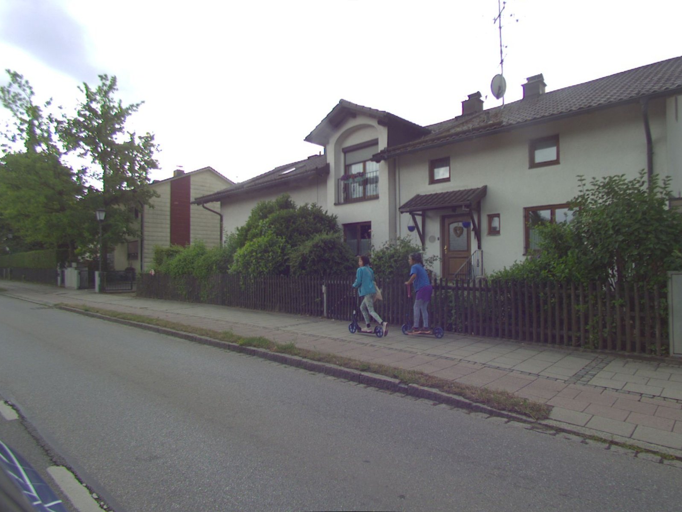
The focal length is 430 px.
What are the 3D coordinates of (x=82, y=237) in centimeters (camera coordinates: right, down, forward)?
(-1615, -113, 2724)

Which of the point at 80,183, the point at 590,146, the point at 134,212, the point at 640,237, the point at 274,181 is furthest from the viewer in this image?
the point at 134,212

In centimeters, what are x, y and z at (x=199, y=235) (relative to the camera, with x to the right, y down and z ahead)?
(-1076, -154, 3282)

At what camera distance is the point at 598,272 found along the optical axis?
6.33 meters

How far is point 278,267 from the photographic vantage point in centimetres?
1246

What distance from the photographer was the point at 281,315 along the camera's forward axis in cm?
1130

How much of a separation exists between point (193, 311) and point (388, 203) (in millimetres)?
6959

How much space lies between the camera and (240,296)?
42.7 feet

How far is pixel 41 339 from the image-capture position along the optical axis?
879 cm

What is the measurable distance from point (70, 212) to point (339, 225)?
18.8 m

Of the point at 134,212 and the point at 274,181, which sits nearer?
the point at 274,181

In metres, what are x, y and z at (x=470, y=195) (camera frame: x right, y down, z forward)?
(3.62, -1.64, 11.75)

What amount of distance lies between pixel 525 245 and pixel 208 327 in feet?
27.2

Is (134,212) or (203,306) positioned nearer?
(203,306)

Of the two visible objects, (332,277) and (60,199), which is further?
(60,199)

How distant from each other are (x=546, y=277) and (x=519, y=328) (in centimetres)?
95

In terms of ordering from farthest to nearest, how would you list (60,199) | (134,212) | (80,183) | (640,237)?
(134,212) > (60,199) > (80,183) > (640,237)

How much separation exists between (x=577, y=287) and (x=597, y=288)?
276 millimetres

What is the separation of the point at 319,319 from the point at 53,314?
8.98 meters

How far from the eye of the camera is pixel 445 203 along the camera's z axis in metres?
12.0

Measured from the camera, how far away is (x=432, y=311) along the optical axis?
7.56 metres

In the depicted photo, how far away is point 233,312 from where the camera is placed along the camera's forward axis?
40.4 feet

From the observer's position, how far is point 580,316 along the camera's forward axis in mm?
6428
